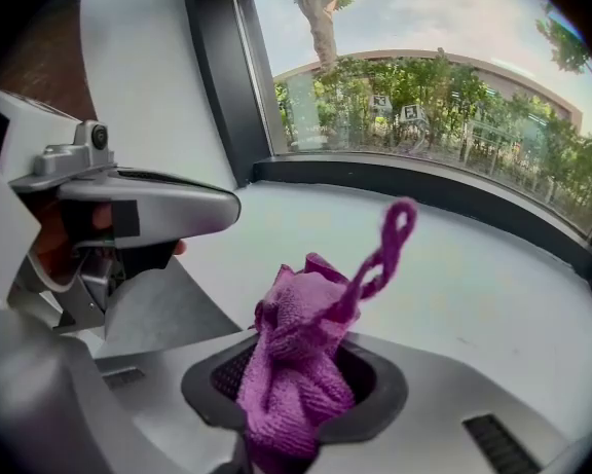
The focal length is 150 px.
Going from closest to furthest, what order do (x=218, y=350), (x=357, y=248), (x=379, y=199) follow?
(x=218, y=350)
(x=357, y=248)
(x=379, y=199)

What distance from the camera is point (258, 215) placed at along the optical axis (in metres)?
0.285

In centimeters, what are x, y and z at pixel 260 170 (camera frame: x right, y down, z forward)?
(-9.8, -18.5, 41.0)

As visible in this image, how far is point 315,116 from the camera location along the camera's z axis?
0.340 m

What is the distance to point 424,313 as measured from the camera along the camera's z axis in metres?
0.105

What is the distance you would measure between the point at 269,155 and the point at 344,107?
24.7cm

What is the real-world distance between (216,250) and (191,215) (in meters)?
0.173

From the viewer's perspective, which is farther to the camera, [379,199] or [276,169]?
[276,169]

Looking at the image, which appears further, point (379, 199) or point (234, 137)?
point (234, 137)

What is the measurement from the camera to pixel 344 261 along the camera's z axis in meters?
0.169

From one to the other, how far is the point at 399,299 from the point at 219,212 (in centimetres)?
16.4

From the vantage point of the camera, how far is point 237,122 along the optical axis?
0.333 meters

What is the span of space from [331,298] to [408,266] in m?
0.119

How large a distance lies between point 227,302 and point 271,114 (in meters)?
0.485

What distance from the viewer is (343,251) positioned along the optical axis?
18.1 cm

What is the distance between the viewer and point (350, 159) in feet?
0.900

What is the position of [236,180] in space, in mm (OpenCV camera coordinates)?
(-169, -164, 422)

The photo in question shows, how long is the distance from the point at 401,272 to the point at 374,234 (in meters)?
0.064

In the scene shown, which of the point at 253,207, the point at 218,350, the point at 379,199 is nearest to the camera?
the point at 218,350

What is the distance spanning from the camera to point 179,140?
27.7 centimetres

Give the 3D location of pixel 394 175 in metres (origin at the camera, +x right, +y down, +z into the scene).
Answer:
(0.163, -0.105, 0.228)

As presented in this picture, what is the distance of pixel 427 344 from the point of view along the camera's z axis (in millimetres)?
86

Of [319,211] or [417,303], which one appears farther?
[319,211]
